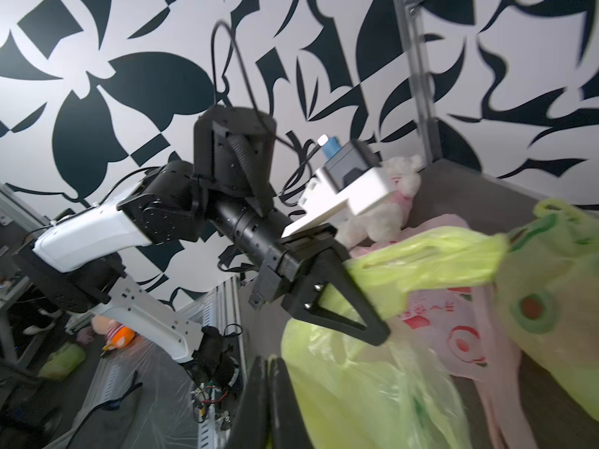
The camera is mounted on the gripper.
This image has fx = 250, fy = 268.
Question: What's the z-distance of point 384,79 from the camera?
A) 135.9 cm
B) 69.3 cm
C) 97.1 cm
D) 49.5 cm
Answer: B

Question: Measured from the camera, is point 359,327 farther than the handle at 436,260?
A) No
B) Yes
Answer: B

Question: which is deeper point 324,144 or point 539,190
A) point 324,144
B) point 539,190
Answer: B

